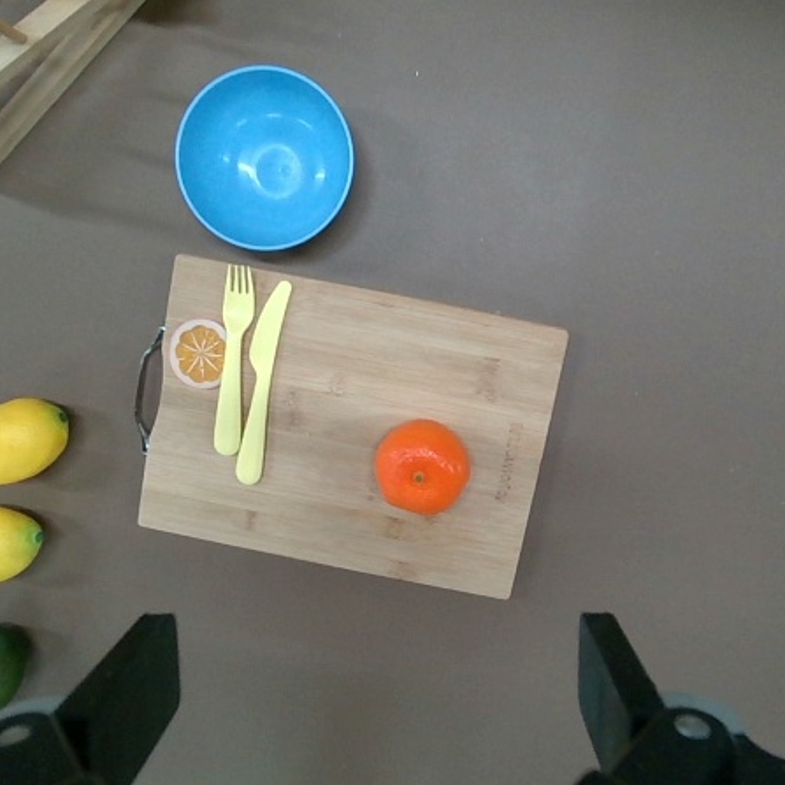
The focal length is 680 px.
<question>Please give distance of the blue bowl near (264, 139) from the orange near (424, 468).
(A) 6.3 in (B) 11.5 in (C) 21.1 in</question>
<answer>B</answer>
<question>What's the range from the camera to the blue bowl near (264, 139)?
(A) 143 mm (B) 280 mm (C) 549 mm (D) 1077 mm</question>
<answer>C</answer>
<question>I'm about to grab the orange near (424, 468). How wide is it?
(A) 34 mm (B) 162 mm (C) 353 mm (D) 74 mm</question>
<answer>D</answer>
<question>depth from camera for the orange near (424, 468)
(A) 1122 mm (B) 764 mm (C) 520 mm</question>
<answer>C</answer>
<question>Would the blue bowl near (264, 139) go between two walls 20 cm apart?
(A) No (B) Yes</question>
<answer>B</answer>
